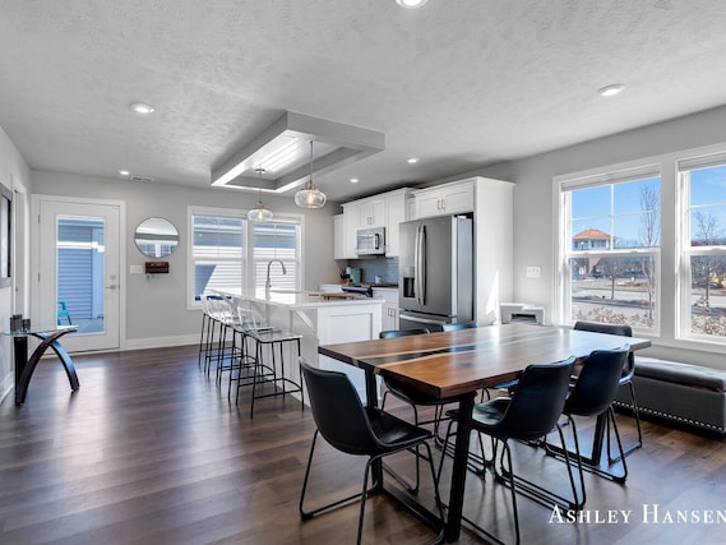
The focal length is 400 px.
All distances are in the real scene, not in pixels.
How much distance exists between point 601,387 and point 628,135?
9.59 feet

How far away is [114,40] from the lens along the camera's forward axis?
2244 mm

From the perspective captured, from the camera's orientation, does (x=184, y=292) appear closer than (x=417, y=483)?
No

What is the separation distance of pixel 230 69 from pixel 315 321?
79.6 inches

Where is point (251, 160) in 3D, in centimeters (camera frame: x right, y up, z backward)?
(-117, 118, -416)

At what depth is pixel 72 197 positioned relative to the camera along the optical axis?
5.41m

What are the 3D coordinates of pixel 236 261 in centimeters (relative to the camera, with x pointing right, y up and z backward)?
(-215, 19, -670)

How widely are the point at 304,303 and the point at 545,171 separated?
3175 mm

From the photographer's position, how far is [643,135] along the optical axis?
386cm

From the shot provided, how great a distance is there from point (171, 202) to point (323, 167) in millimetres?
2961

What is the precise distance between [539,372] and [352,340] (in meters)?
2.13

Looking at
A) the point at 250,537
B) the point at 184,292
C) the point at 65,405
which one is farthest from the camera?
the point at 184,292

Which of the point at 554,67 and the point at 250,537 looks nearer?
the point at 250,537

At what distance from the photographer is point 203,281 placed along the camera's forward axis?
253 inches

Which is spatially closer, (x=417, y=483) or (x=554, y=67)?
(x=417, y=483)

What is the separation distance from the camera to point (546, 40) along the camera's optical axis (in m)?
2.36

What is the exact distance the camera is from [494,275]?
4885 mm

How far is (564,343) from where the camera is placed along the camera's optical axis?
99.7 inches

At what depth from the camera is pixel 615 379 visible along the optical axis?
220cm

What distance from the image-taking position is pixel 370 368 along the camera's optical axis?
184 cm

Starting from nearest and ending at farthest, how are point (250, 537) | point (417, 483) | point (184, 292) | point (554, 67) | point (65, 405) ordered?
point (250, 537), point (417, 483), point (554, 67), point (65, 405), point (184, 292)

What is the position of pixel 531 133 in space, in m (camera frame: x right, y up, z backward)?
(1.63, 1.35, -3.99)

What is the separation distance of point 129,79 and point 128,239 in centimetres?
371
